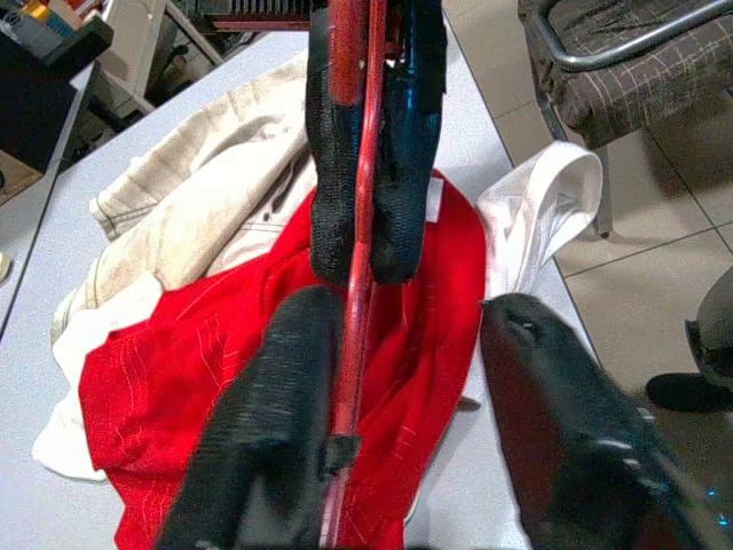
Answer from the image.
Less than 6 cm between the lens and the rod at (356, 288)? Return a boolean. false
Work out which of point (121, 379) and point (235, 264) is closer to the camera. point (121, 379)
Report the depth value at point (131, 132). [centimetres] 70.3
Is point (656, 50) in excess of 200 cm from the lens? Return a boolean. false
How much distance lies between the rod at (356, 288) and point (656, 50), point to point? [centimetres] 79.8
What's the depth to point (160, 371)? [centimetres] 31.6
